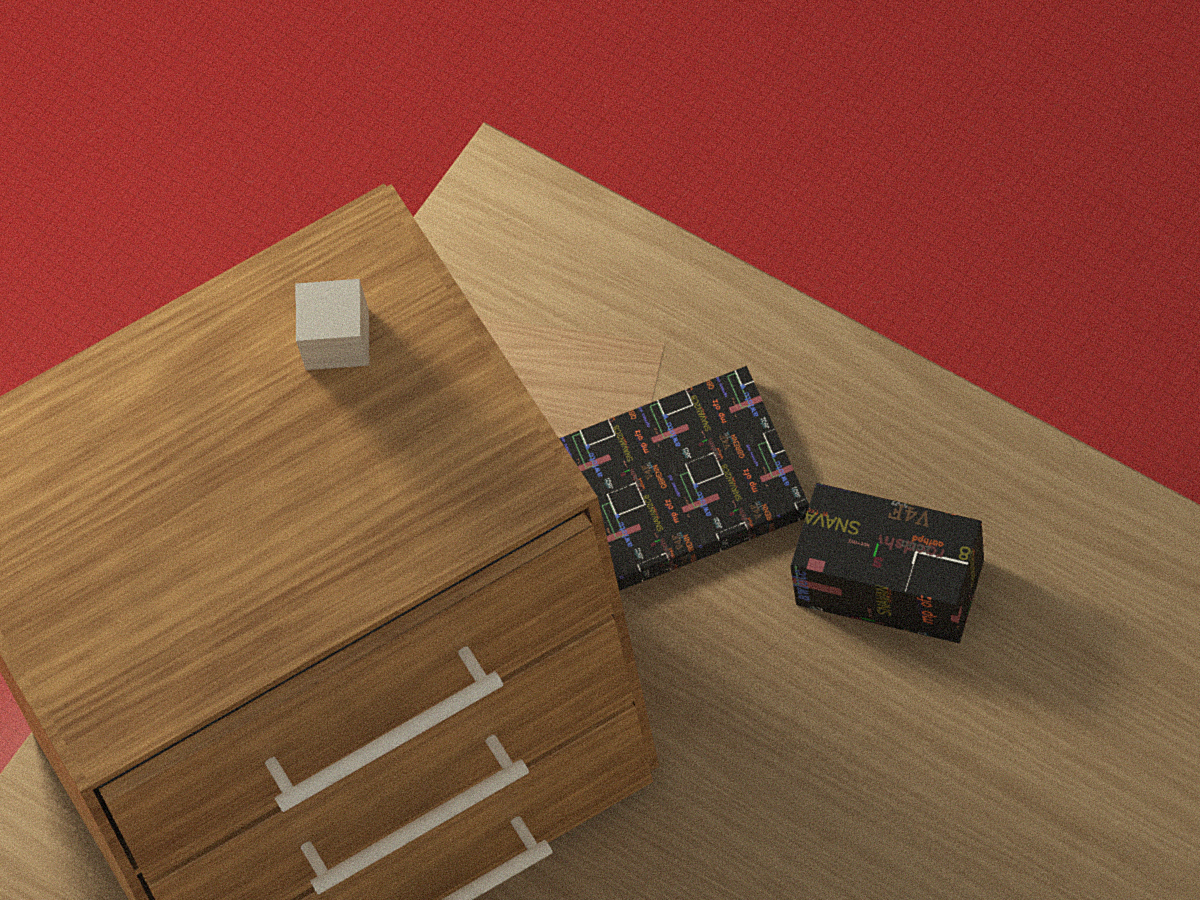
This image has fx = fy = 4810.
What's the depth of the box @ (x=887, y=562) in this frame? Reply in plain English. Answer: Estimated at 3.49 meters.
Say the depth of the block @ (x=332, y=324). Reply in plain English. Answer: It's about 3.13 meters away.
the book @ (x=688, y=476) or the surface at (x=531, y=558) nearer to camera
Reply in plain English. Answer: That would be the surface at (x=531, y=558).
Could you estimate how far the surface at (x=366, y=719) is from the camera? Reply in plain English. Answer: About 3.15 meters from the camera.
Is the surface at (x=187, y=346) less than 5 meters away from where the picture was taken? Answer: Yes.
